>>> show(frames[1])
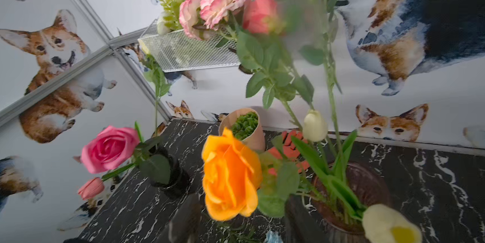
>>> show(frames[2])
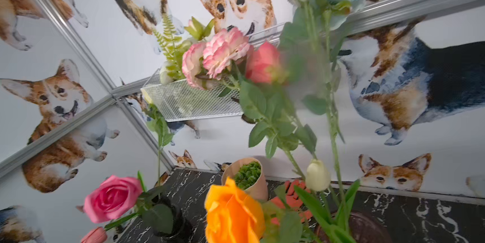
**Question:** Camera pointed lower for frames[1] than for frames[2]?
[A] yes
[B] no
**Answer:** [A]

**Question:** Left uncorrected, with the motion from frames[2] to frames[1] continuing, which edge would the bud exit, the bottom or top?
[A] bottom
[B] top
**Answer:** [B]

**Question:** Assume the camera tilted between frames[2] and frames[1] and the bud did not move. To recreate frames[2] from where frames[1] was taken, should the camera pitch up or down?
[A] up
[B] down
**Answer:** [A]

